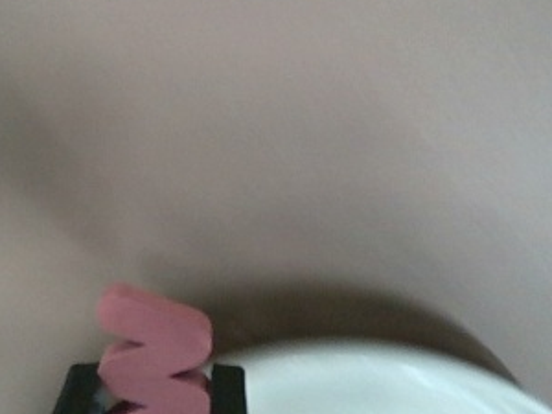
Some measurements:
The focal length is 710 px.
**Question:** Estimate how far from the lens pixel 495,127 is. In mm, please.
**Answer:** About 213 mm

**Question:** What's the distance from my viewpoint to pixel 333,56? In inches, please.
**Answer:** About 7.9 in

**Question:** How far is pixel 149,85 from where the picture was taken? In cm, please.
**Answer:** About 19.9 cm

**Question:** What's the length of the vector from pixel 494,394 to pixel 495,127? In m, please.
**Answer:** About 0.081 m

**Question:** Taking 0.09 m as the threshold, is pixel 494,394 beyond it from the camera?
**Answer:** Yes

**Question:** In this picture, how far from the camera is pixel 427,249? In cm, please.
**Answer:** About 22.6 cm

